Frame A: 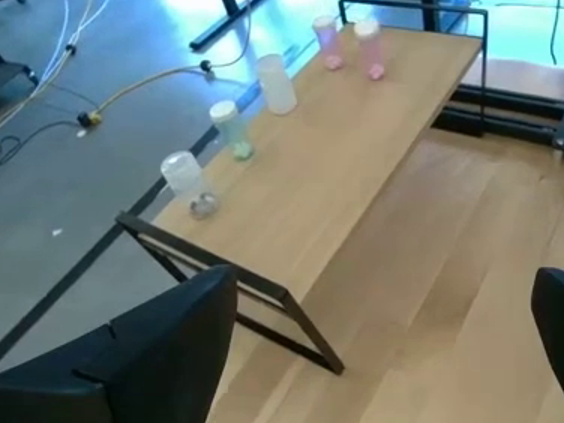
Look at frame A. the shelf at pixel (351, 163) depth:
0.47 m
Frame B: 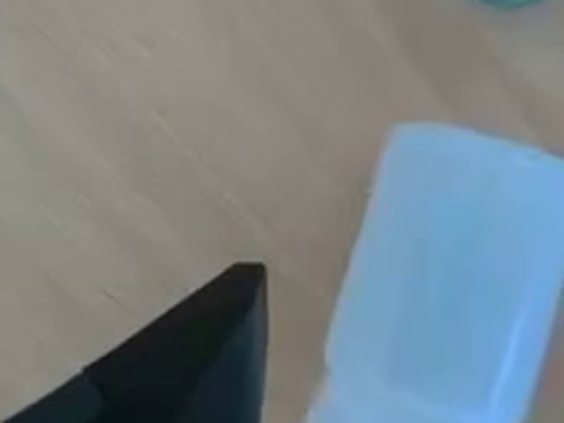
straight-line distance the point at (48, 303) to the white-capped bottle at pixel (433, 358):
0.07 m
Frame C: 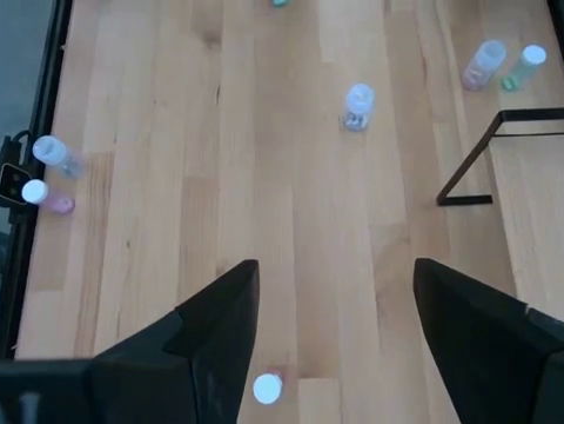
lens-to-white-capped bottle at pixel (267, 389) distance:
0.38 m
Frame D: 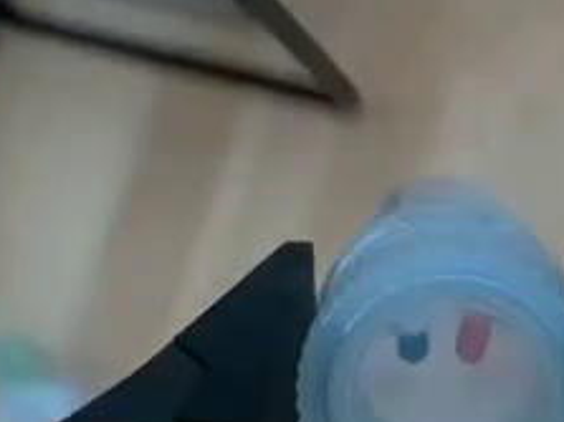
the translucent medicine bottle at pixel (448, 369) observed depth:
0.08 m
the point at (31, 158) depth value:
0.43 m
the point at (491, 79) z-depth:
0.37 m
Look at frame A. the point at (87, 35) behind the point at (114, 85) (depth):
0.57 m
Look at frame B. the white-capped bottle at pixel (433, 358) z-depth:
0.13 m
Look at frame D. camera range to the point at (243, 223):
0.39 m
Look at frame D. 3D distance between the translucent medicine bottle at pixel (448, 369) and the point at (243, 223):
0.31 m
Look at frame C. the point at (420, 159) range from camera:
0.48 m
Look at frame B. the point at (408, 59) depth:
0.15 m
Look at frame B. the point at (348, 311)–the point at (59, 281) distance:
0.06 m
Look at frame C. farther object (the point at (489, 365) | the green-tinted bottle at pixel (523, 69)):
The green-tinted bottle at pixel (523, 69)
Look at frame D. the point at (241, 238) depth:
0.39 m
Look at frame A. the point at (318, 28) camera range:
0.56 m
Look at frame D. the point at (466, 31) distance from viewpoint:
0.38 m
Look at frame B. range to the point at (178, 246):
0.16 m
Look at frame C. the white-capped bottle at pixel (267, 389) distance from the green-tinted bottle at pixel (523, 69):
0.48 m
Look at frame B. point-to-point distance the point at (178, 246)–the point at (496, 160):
0.06 m
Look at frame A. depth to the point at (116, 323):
0.08 m
